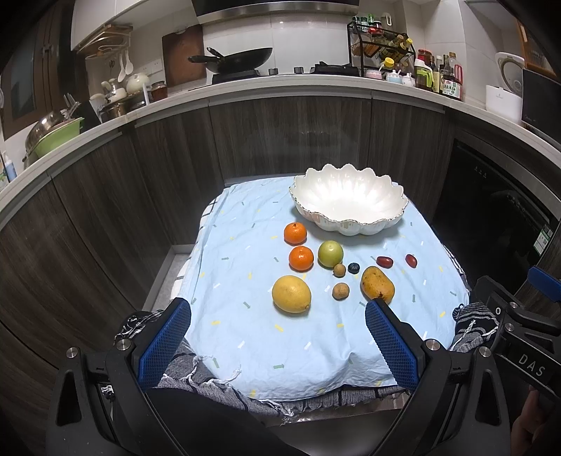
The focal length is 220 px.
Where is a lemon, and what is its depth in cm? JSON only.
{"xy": [291, 292], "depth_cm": 30.0}
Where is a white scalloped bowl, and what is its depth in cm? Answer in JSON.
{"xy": [351, 201], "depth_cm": 55.4}
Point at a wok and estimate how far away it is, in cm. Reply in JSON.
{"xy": [246, 60], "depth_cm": 69.5}
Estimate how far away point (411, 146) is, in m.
0.710
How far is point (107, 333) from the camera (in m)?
0.541
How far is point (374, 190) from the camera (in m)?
0.545
